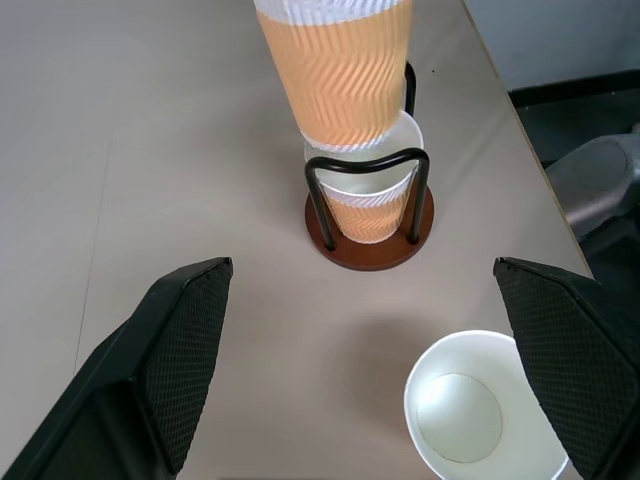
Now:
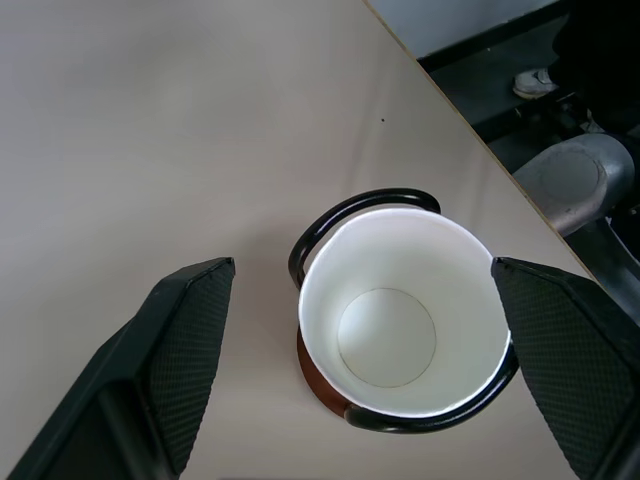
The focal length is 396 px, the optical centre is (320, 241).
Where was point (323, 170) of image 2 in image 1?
hidden
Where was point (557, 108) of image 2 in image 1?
out of view
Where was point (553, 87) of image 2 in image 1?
out of view
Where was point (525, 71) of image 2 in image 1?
out of view
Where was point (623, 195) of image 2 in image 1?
out of view
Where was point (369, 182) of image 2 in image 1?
hidden
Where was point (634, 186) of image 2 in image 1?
out of view
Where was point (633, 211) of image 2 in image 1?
out of view
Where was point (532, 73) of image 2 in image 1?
out of view
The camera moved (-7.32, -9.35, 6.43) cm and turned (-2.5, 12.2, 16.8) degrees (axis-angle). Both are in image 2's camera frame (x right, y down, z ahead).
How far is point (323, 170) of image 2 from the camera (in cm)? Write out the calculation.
In image 1: hidden, so can't triangulate
Depth: about 30.5 cm
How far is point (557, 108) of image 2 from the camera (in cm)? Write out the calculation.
In image 1: out of view, so can't triangulate
Depth: about 103.7 cm
